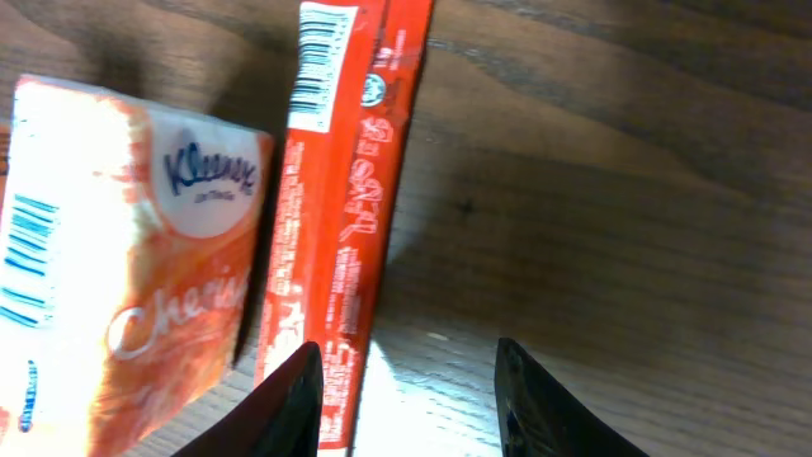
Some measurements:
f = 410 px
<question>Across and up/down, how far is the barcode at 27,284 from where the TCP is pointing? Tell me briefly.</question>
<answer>Adjust 2.6 in to the left and 1.2 in up.</answer>
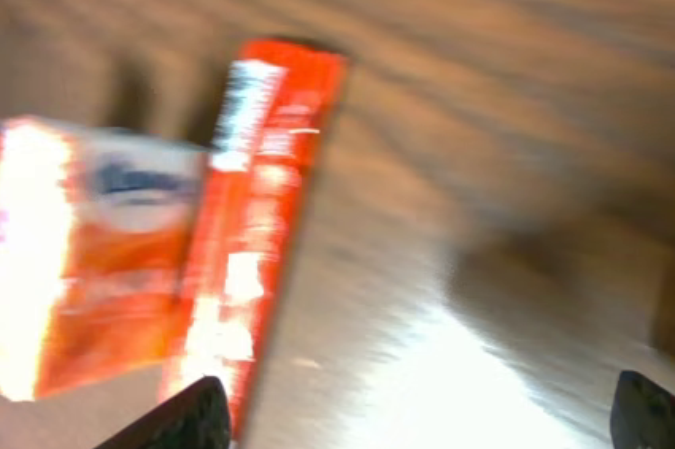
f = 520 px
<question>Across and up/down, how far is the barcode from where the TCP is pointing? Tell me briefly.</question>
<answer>Adjust 1.8 in to the left and 2.0 in up.</answer>
